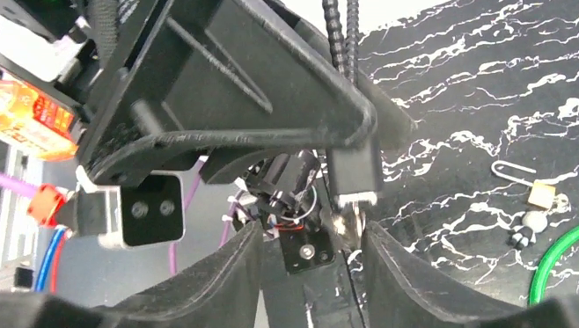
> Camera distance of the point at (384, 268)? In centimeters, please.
9.8cm
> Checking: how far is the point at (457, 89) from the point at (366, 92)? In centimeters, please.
47.0cm
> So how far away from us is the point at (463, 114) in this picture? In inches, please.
21.2in
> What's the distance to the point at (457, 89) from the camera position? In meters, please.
0.558m
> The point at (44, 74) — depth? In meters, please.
0.416m
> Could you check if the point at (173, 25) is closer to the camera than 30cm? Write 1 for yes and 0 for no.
1
